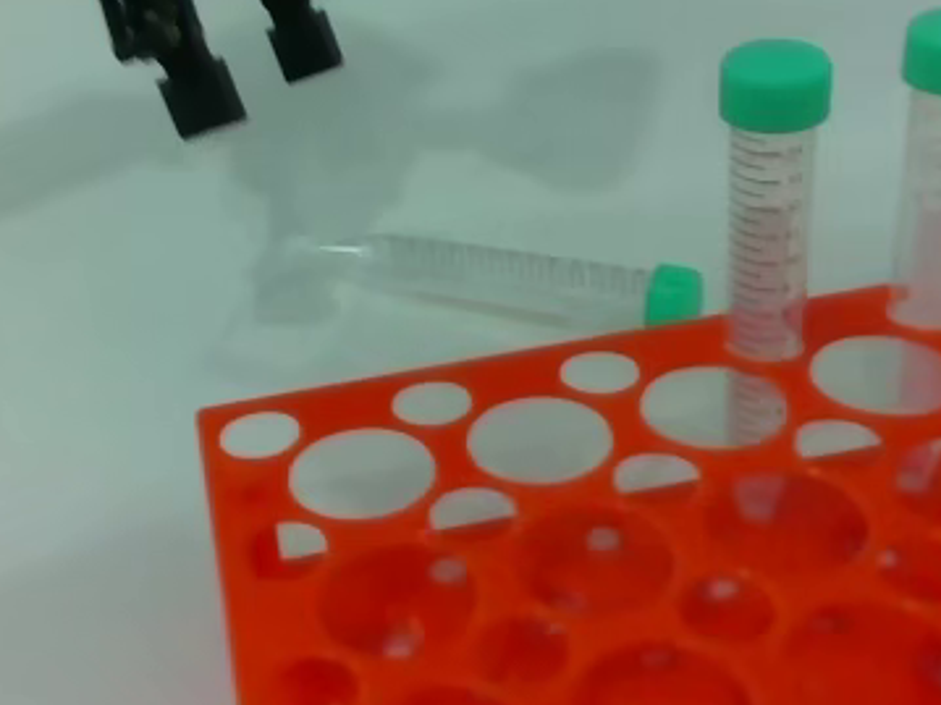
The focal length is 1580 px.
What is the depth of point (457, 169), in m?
0.548
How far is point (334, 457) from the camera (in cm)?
41.7
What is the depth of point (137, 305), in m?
0.490
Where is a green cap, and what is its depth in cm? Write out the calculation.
Position in the image: (777, 79)
Opposite edges: (722, 86), (829, 86)
Apparent size = 829 - 722 = 107 px
Real size ≈ 2.0 cm
Depth = focal length * real size / apparent size = 1580 * 2.0 / 107 = 29.5 cm
